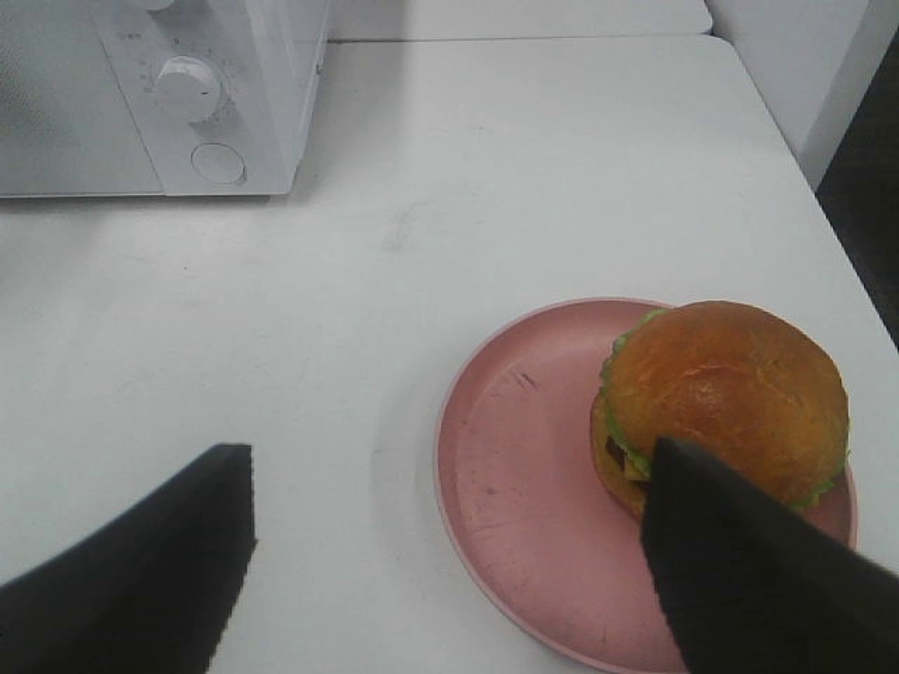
gripper pushed 0.3 m where it points... still short of the round pink plate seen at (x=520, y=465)? Yes or no?
No.
gripper pushed 0.2 m where it points... still short of the burger? Yes or no?
No.
From the jaws, how far left or right is the burger in metres? Just the number. Positive means right.
0.122
Relative to the gripper, how far over to the left or right is the round pink plate in metres? Just the number. Positive means right.
0.043
